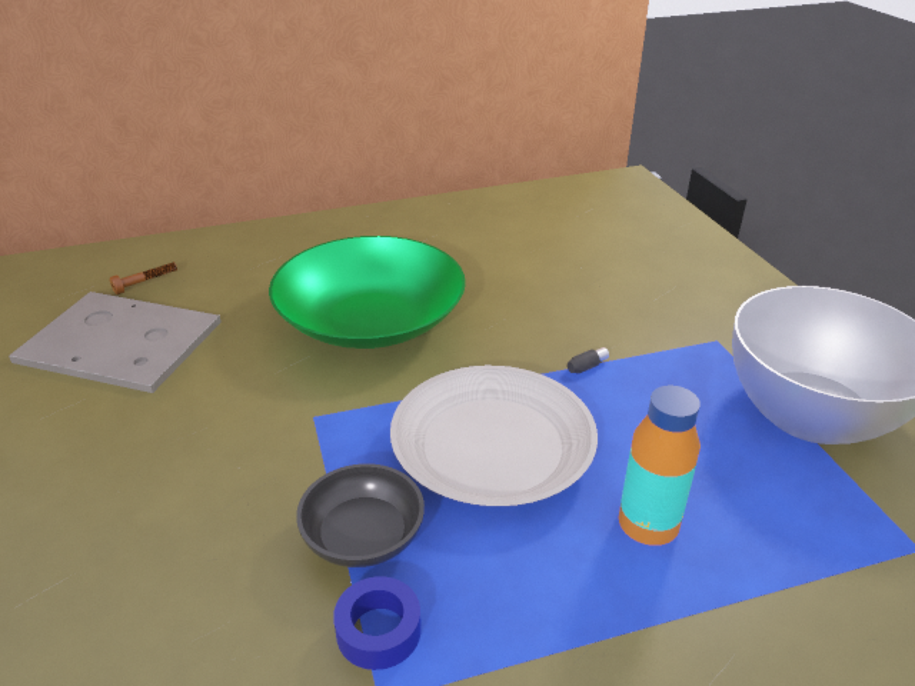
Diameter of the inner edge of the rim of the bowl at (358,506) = 7.9 cm
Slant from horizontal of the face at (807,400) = 84 degrees
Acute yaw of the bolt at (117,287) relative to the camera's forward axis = 52 degrees
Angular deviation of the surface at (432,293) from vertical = 53 degrees
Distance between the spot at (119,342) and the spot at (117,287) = 9.4 cm
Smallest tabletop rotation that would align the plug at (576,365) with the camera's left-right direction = 33 degrees
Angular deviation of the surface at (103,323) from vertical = 83 degrees
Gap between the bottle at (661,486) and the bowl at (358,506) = 13.7 cm
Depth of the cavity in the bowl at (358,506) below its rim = 1.9 cm
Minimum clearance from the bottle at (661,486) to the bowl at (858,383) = 10.1 cm
